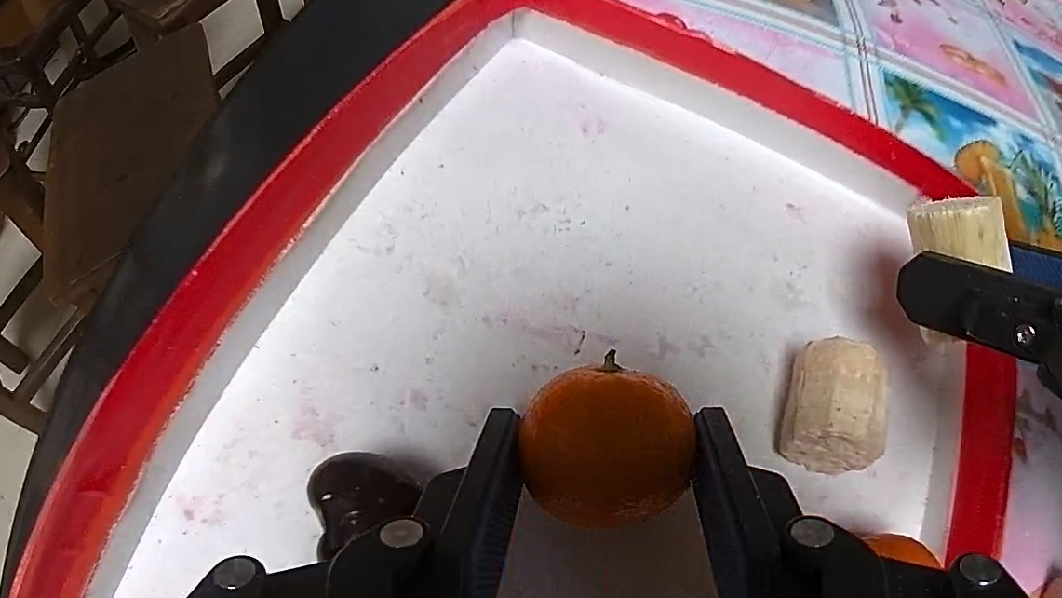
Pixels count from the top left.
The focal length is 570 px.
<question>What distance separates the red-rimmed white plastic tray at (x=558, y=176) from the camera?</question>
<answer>17.6 cm</answer>
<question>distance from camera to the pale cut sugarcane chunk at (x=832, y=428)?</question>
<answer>12.5 cm</answer>
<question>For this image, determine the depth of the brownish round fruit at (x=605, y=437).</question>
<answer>10.3 cm</answer>
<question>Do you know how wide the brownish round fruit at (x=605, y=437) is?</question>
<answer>3.6 cm</answer>
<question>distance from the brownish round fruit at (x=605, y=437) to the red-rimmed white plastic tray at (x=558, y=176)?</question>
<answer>9.6 cm</answer>
